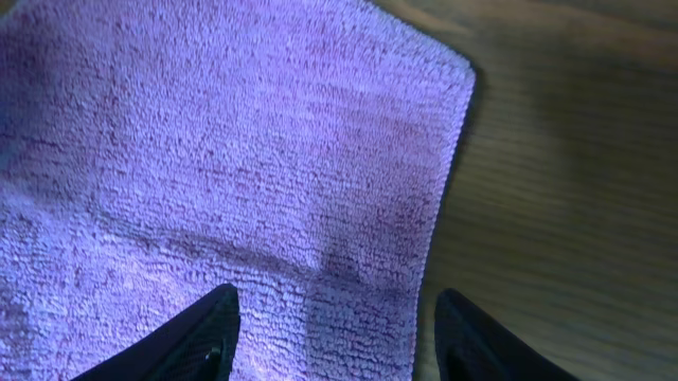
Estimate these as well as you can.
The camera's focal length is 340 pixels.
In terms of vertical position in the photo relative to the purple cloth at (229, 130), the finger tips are further down.
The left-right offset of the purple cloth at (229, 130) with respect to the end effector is 4.6 cm to the left.
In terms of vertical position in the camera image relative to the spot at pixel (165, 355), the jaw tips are further up.
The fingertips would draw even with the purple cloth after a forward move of 7.3 cm.
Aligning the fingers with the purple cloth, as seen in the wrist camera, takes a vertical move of 3.3 cm up.
